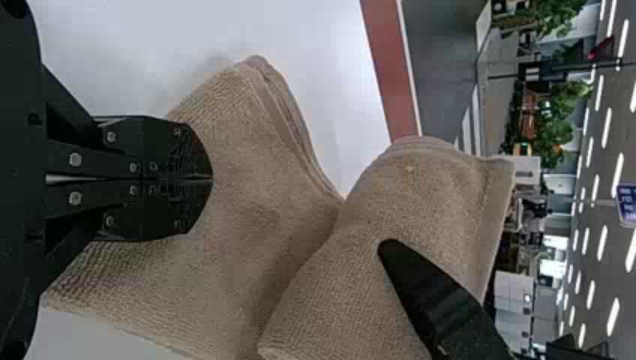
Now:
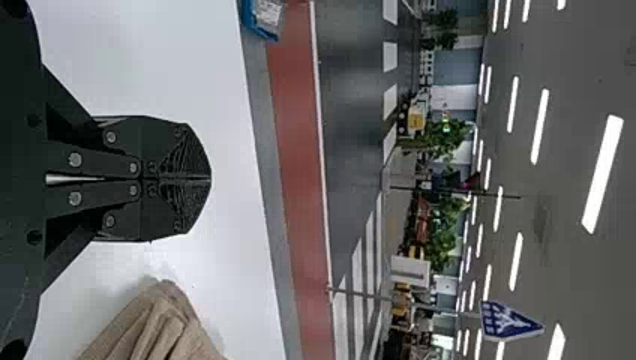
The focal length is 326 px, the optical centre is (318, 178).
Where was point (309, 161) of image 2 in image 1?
[393, 52]
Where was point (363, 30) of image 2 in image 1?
out of view
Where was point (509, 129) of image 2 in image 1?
out of view
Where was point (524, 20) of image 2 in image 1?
out of view
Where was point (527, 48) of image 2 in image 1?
out of view
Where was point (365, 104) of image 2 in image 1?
out of view
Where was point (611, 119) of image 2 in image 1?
out of view
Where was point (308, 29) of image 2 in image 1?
out of view
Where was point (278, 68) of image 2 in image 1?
out of view
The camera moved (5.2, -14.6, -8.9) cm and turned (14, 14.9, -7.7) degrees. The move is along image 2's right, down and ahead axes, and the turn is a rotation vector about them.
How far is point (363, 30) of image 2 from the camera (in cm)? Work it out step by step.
In image 1: out of view, so can't triangulate
Depth ≈ 467.3 cm
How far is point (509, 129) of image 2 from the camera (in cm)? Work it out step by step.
In image 1: out of view, so can't triangulate
Depth ≈ 790.3 cm
